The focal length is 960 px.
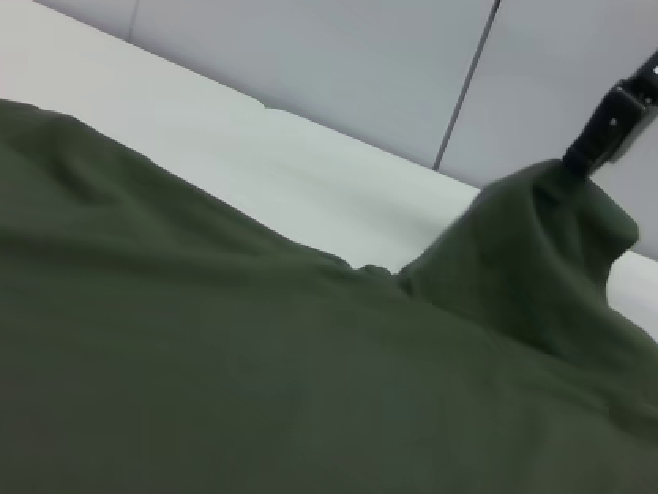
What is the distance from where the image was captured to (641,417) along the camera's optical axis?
57.4 centimetres

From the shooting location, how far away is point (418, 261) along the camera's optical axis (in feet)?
2.28

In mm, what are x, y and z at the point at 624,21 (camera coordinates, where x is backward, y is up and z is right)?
(-886, 203, 264)

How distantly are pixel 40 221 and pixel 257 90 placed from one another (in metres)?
0.51

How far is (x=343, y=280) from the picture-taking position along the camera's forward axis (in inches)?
24.26

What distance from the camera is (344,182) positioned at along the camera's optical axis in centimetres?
84.6

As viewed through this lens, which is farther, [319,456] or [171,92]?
[171,92]

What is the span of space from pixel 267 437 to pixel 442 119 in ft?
1.93

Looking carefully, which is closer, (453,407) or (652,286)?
(453,407)

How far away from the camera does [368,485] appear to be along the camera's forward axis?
43.6 cm

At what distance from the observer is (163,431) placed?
422 mm

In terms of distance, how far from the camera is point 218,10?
1036mm

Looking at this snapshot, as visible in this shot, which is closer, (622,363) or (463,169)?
(622,363)

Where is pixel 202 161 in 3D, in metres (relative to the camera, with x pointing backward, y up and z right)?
(-0.779, 0.070, -0.103)

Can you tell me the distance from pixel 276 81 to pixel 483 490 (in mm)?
652

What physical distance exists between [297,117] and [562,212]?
410 mm

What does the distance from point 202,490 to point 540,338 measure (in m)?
0.30

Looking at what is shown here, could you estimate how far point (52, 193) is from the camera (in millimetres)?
613

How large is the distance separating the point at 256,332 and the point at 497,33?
513 mm

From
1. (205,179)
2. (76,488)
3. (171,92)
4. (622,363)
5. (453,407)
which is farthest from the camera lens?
(171,92)

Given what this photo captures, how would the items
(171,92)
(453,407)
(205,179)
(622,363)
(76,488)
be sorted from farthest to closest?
(171,92)
(205,179)
(622,363)
(453,407)
(76,488)

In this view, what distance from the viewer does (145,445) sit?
1.339 feet

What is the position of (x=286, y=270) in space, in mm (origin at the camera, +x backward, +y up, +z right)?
(-601, -15, -27)
